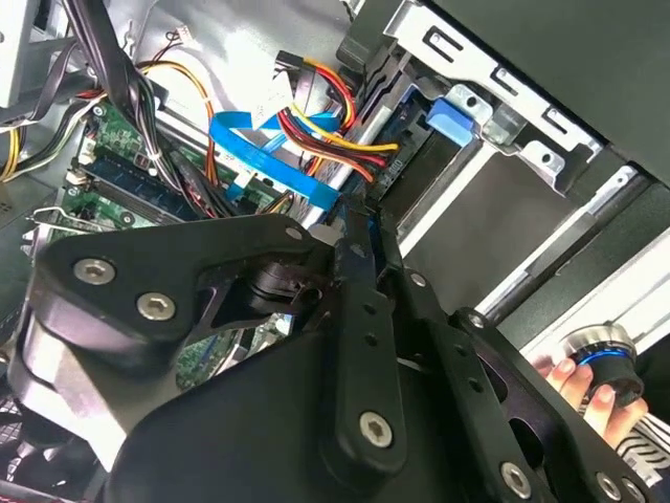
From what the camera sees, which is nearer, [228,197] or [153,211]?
[228,197]

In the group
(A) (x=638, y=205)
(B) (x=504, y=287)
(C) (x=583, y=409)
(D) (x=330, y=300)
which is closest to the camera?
(D) (x=330, y=300)

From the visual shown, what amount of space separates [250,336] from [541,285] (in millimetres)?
222

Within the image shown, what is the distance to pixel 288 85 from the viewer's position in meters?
0.156

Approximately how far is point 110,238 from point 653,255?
1.377 ft

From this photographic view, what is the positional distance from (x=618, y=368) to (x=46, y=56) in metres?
0.473

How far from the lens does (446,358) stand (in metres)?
0.088

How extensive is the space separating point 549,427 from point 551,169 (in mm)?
96

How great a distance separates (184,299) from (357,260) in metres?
0.054

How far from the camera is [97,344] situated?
2.56 inches

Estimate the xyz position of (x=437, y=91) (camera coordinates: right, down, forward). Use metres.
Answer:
(0.036, -0.054, 0.142)

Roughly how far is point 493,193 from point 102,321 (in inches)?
8.89

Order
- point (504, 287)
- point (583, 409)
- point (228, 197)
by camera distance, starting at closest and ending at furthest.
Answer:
point (504, 287)
point (228, 197)
point (583, 409)

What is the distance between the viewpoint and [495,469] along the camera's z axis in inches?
2.56

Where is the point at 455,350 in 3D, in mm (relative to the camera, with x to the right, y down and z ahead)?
(27, 22, 92)

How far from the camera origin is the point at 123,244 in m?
0.078

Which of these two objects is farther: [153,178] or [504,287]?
[153,178]

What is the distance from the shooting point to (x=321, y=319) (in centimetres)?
9.3

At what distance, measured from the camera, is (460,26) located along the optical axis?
0.119 meters

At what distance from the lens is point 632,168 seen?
14.0 cm

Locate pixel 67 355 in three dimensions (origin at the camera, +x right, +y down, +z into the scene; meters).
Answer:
(-0.042, 0.017, 0.066)

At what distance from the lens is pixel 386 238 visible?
0.467ft

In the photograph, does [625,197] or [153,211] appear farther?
[153,211]
